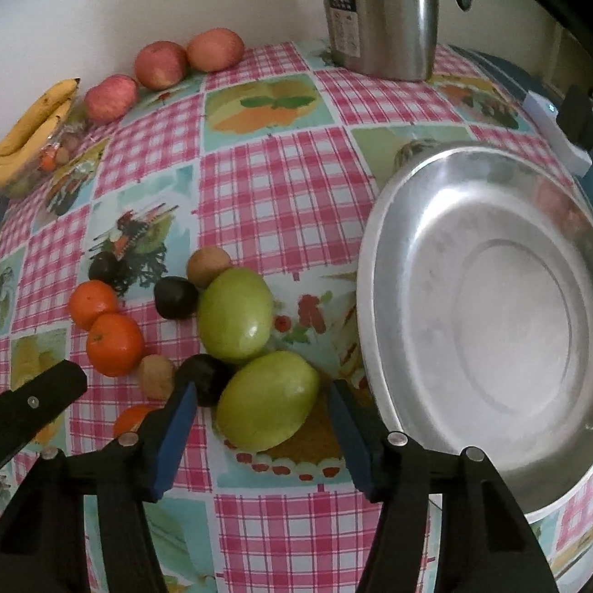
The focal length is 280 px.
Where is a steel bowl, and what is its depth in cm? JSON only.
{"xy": [492, 318], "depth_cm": 12.3}
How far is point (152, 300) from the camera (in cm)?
17.8
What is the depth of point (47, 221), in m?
0.247
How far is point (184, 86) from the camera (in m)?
0.261
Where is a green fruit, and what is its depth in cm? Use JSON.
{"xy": [269, 398], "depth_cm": 11.1}
